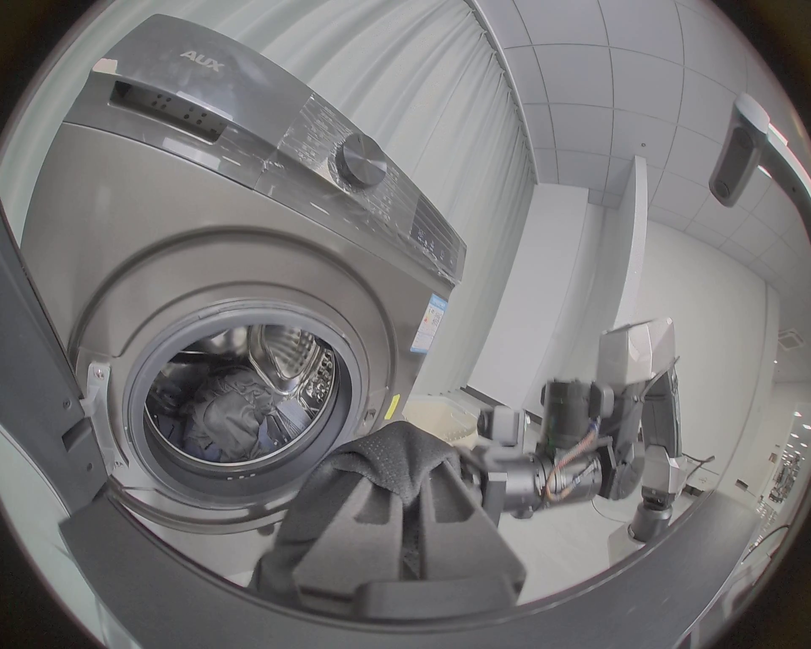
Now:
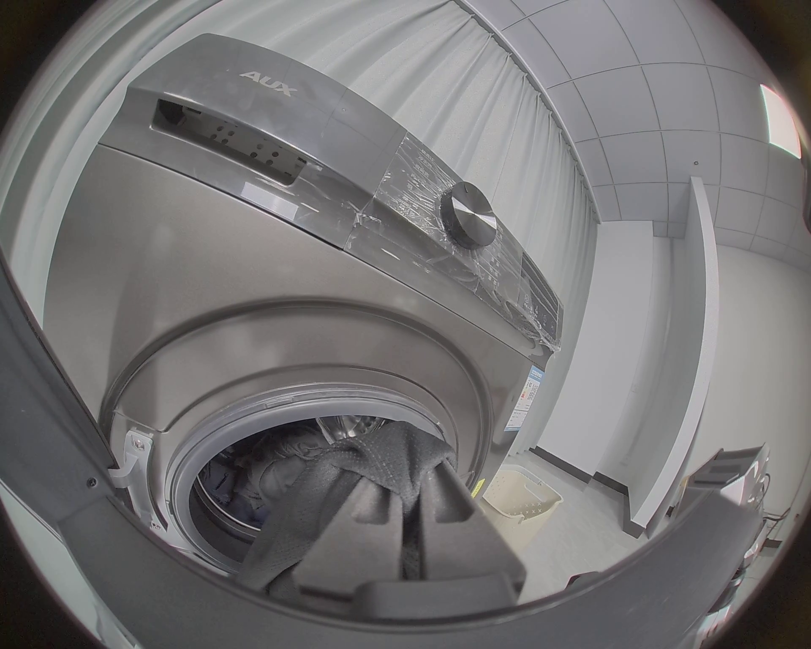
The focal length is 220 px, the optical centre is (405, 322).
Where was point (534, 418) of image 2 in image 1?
[461, 357]
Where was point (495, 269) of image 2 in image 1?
[387, 205]
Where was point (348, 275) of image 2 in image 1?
[257, 209]
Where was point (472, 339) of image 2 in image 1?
[367, 264]
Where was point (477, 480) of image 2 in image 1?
[391, 395]
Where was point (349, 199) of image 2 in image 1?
[260, 152]
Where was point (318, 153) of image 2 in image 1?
[235, 116]
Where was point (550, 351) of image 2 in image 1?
[451, 284]
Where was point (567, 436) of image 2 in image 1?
[494, 376]
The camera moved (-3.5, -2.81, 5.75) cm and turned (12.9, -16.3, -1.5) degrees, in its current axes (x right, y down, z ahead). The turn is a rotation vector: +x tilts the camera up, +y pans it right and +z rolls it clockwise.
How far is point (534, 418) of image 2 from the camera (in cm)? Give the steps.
Match in image 1: (461, 357)
Lens distortion: too large to triangulate
Estimated depth ≈ 170.0 cm
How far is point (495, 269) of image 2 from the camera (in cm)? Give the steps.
Match in image 1: (387, 205)
Lens distortion: too large to triangulate
Estimated depth ≈ 21.1 cm
